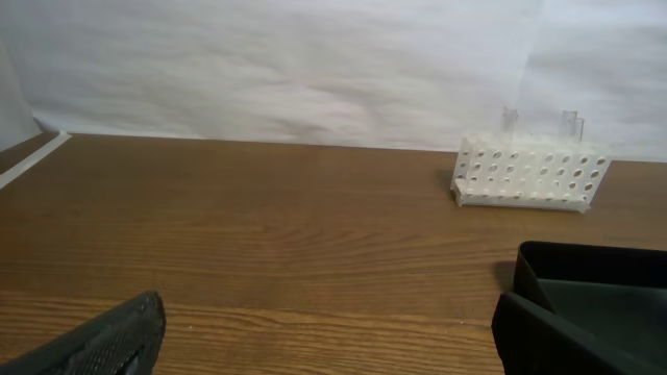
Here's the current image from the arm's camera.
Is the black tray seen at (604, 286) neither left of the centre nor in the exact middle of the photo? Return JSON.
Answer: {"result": "yes"}
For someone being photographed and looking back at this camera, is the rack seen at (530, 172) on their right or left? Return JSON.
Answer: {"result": "left"}
